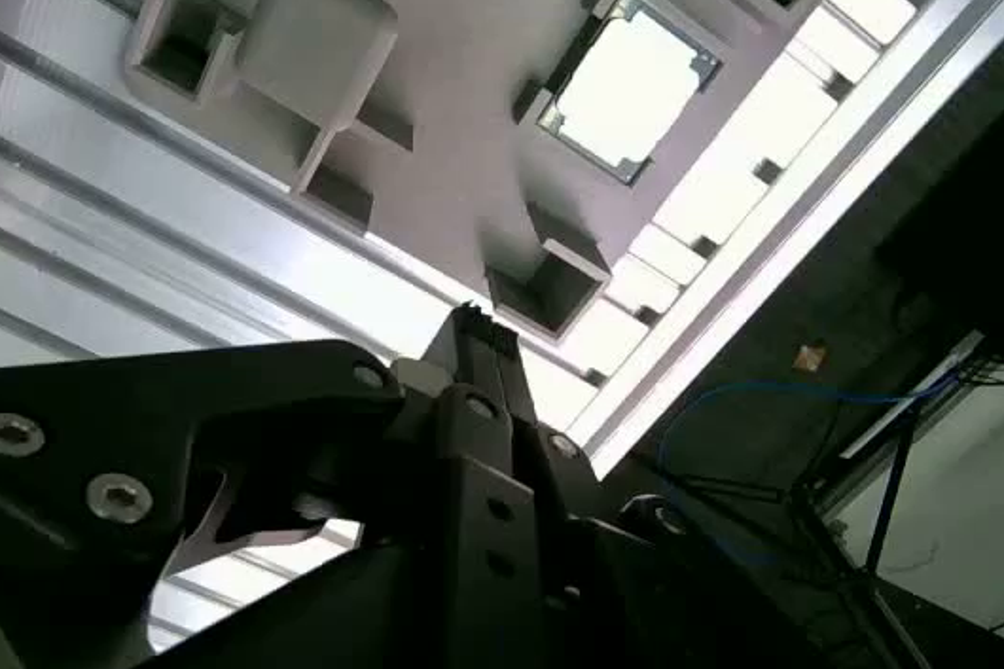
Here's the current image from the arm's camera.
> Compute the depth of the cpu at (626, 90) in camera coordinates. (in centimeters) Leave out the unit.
28.1
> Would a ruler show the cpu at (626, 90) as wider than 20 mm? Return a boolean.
true
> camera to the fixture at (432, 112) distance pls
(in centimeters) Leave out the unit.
29.9
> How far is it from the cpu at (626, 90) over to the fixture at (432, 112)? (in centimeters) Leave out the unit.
7.4
